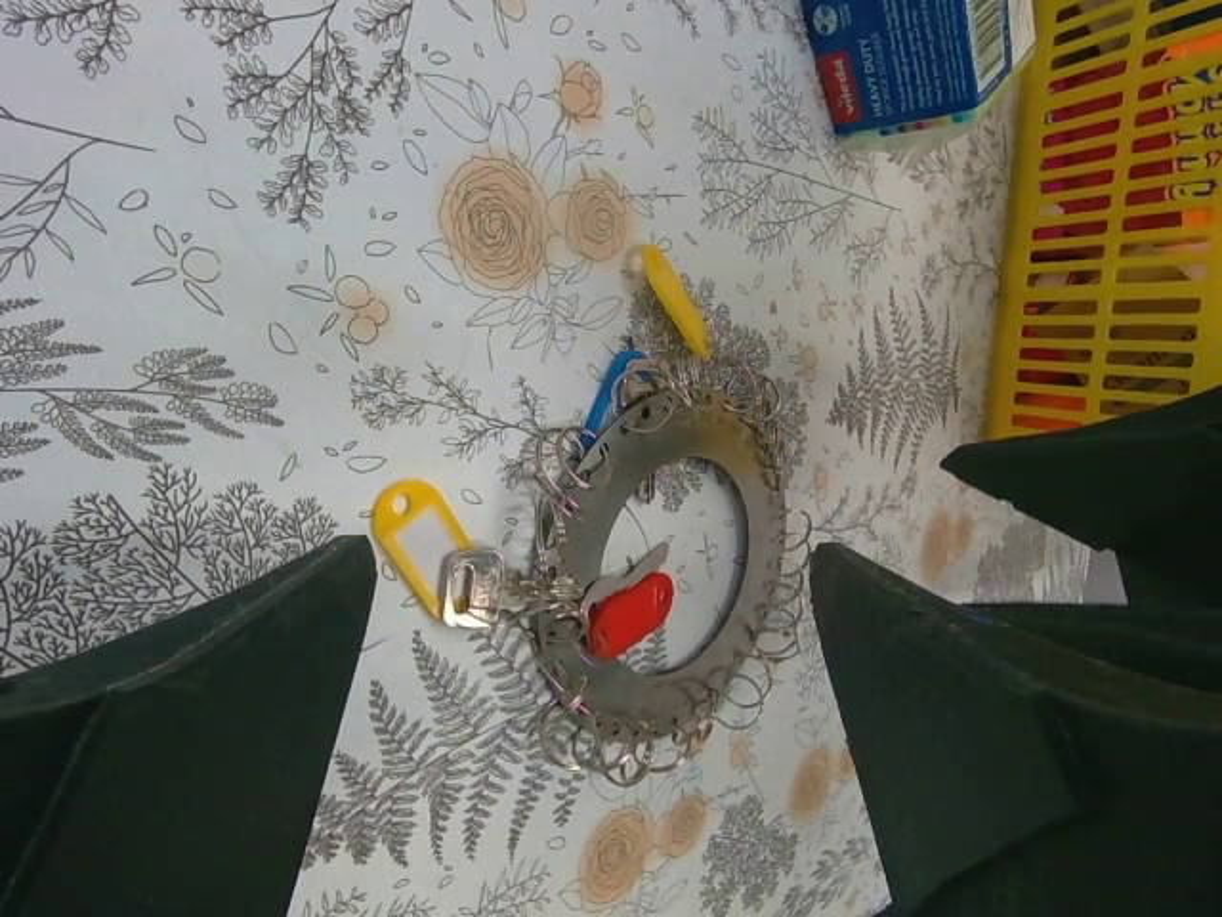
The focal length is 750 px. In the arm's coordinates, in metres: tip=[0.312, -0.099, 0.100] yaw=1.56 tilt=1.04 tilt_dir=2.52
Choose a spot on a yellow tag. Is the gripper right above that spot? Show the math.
Yellow tag: at (417, 530)
Where the gripper would land: (384, 510)
Error right in the image ≈ 0.010 m
Error up in the image ≈ -0.007 m
Image right, in the arm's axes = (cos(yaw), sin(yaw)) = (cos(1.56), sin(1.56)) = (0.011, 1.000)
Image up, in the arm's axes = (-sin(yaw), cos(yaw)) = (-1.000, 0.011)
Move = error right × image right + error up × image up = 0.010 × (0.011, 1.000) + (-0.007) × (-1.000, 0.011) = (0.007, 0.010) m
Target = tip + move = (0.312, -0.099) + (0.007, 0.010) = (0.319, -0.089) m
Distance to move = √(0.007² + 0.010²) = 0.012 m
Lined up (within 0.02 m)? 0.012 < 0.02, so yes
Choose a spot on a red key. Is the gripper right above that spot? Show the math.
Red key: at (634, 612)
Where the gripper would land: (384, 510)
Error right in the image ≈ 0.096 m
Error up in the image ≈ -0.047 m
Image right, in the arm's axes = (cos(yaw), sin(yaw)) = (cos(1.56), sin(1.56)) = (0.011, 1.000)
Image up, in the arm's axes = (-sin(yaw), cos(yaw)) = (-1.000, 0.011)
Move = error right × image right + error up × image up = 0.096 × (0.011, 1.000) + (-0.047) × (-1.000, 0.011) = (0.048, 0.095) m
Target = tip + move = (0.312, -0.099) + (0.048, 0.095) = (0.360, -0.004) m
Distance to move = √(0.048² + 0.095²) = 0.106 m
Lined up (within 0.02 m)? 0.106 ≥ 0.02, so no
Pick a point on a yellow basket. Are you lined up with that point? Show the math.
Yellow basket: at (1110, 316)
Where the gripper would land: (384, 510)
Error right in the image ≈ 0.426 m
Error up in the image ≈ 0.080 m
Image right, in the arm's axes = (cos(yaw), sin(yaw)) = (cos(1.56), sin(1.56)) = (0.011, 1.000)
Image up, in the arm's axes = (-sin(yaw), cos(yaw)) = (-1.000, 0.011)
Move = error right × image right + error up × image up = 0.426 × (0.011, 1.000) + 0.080 × (-1.000, 0.011) = (-0.075, 0.427) m
Target = tip + move = (0.312, -0.099) + (-0.075, 0.427) = (0.237, 0.328) m
Distance to move = √((-0.075)² + 0.427²) = 0.434 m
Lined up (within 0.02 m)? 0.434 ≥ 0.02, so no
